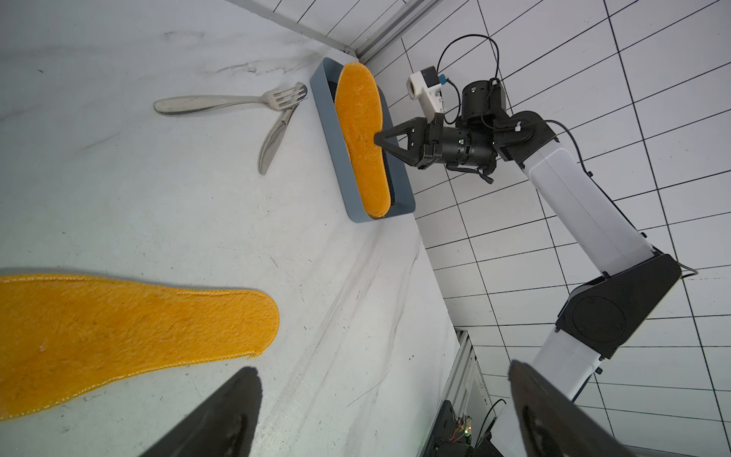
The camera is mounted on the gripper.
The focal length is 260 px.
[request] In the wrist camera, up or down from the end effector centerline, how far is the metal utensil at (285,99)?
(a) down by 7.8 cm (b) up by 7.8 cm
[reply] b
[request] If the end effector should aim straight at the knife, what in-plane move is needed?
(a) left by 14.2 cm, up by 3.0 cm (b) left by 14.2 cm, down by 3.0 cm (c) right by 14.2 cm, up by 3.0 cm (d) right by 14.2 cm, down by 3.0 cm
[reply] a
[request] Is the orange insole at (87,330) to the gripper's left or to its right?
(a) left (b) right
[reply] a
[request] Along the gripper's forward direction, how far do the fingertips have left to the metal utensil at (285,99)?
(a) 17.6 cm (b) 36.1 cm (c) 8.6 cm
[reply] b
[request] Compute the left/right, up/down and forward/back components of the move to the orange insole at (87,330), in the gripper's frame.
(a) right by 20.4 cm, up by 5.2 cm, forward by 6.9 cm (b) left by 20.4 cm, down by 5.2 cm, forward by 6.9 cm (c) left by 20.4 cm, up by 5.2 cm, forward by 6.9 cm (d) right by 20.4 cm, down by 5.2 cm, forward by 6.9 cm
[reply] b
